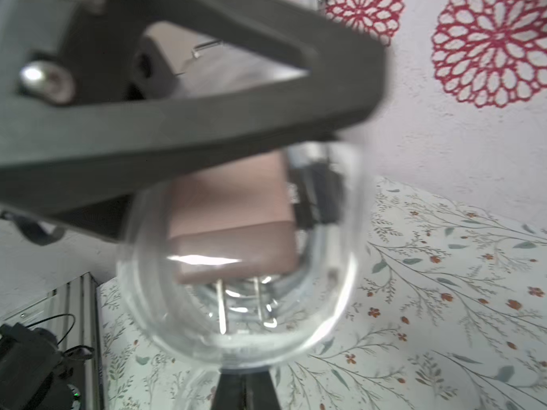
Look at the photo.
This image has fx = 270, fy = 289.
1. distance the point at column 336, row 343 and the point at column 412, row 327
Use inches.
Roughly 4 inches
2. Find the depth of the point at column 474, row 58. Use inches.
Roughly 20 inches
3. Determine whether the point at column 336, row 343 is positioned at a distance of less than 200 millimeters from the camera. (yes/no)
No
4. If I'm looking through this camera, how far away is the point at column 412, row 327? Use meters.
Roughly 0.39 meters
